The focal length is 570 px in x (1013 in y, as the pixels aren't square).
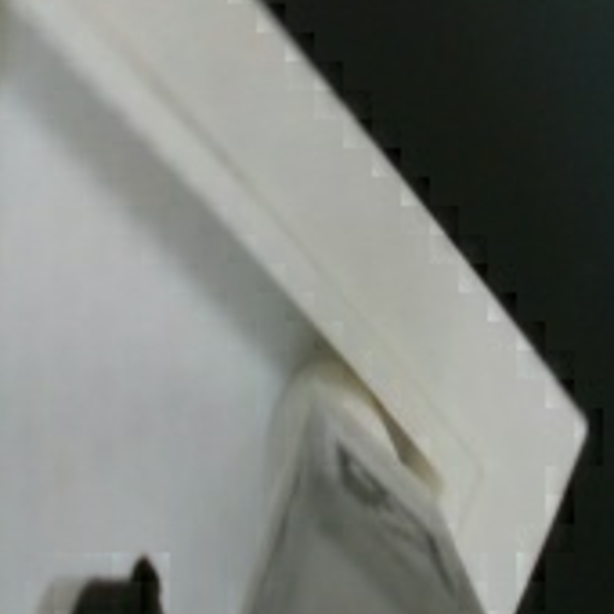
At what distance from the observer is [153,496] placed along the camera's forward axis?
16.0cm

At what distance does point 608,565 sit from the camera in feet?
0.58

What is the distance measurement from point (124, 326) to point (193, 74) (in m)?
0.05

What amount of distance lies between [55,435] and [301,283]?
7.3 centimetres

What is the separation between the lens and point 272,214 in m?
0.13

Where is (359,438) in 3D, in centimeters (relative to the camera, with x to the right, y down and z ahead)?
(1.0, 1.5, 11.3)

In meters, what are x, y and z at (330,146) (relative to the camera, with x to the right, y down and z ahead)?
(0.005, -0.020, 0.127)

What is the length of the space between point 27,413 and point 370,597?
0.12 m

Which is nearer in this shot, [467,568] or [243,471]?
[467,568]

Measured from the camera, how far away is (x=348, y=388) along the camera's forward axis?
143 mm

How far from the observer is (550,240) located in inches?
6.41

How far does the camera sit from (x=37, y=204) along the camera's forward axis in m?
0.15

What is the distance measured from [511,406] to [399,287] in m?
0.03

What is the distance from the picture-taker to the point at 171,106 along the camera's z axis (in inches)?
4.85

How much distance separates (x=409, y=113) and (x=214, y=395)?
0.227 ft

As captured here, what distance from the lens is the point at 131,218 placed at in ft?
0.50

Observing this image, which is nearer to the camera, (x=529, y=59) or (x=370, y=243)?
(x=370, y=243)

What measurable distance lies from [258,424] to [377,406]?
3.7cm

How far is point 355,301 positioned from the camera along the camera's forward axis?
0.13m

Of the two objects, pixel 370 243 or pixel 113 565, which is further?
pixel 113 565

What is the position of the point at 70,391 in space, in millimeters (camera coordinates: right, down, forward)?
(-62, 13, 155)
